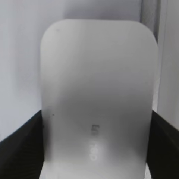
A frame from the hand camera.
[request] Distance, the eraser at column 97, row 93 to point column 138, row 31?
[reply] 3.7 cm
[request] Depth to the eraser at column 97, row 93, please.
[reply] 9.5 cm
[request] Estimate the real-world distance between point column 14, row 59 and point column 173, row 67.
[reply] 13.1 cm
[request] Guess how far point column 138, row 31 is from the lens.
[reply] 8.7 cm
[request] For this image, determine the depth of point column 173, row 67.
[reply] 14.8 cm
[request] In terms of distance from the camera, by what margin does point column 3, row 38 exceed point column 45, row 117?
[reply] 4.8 cm
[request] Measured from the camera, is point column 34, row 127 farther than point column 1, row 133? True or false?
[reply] False
